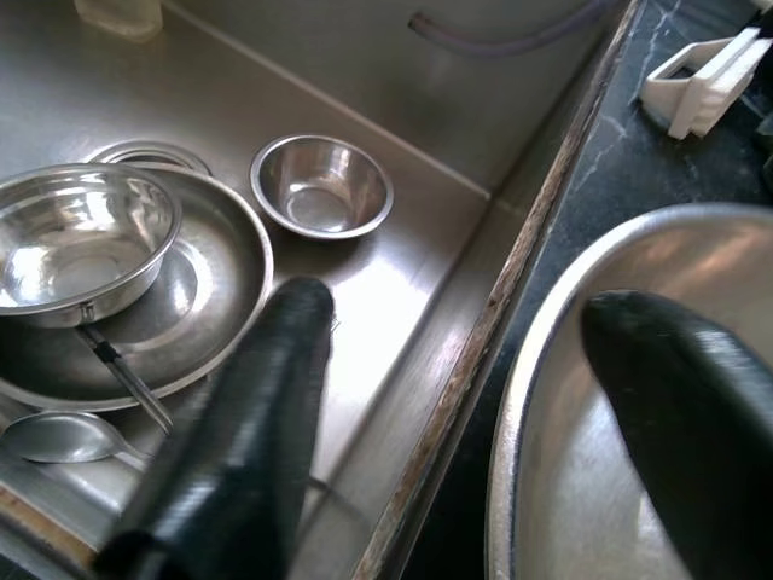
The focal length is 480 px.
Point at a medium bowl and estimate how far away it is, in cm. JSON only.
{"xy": [80, 242], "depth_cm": 33.8}
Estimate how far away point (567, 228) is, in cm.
16.3
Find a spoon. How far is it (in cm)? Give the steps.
Position in the image: (48, 436)
Endpoints: (73, 462), (77, 413)
Size in pixels = √((77 - 73)² + (462 - 413)²) = 49 px
Physical size ≈ 2.8 cm
Depth = focal length × physical size / size in pixels = 480 × 2.8 / 49 = 27.4 cm
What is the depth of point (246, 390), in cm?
6.1
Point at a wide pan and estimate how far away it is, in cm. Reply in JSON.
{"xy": [211, 302], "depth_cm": 34.2}
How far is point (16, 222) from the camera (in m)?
0.32
